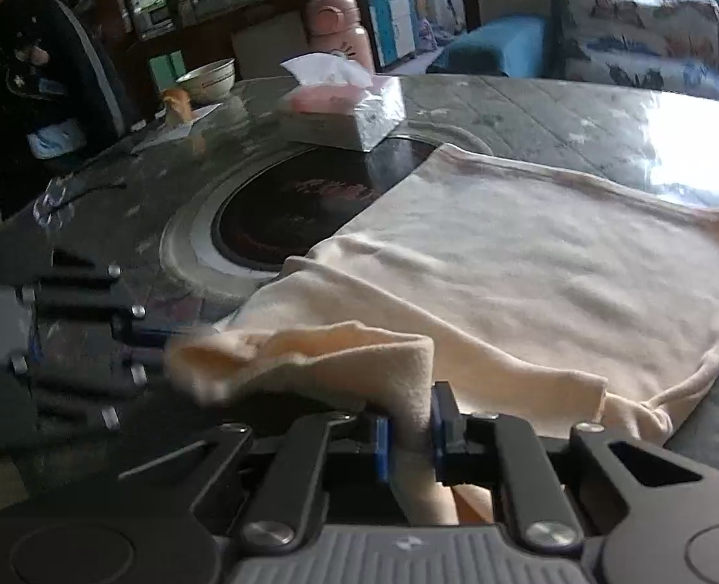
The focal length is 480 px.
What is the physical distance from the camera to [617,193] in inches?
12.36

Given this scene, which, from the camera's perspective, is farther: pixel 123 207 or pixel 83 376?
pixel 123 207

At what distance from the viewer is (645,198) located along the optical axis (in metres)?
0.30

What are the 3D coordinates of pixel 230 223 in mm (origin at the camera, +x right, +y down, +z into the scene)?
(-119, -62, 428)

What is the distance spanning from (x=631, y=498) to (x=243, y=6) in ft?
8.28

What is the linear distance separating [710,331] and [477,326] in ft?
0.42

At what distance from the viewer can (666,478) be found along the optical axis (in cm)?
6.3

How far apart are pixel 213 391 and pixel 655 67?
1639mm

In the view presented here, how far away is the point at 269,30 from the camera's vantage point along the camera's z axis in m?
2.23

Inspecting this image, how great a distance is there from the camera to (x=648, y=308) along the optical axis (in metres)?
0.23

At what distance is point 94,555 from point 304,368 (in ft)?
0.39

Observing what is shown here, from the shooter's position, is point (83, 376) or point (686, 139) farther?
point (686, 139)

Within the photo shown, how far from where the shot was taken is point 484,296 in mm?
268

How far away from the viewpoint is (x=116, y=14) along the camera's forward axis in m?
3.22

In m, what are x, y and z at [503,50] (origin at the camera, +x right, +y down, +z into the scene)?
(0.387, -0.674, 1.178)

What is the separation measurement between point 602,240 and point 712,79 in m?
1.47

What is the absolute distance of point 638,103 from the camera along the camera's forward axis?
1.503 ft

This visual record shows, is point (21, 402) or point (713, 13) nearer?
point (21, 402)

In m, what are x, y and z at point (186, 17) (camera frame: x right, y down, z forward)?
(-1.065, -1.597, 2.378)

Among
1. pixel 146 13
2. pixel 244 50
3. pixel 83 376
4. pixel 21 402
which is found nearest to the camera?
pixel 21 402

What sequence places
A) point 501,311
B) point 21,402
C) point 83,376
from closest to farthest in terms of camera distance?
point 21,402 < point 83,376 < point 501,311

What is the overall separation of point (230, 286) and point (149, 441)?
0.449ft

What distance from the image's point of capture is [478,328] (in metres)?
0.25
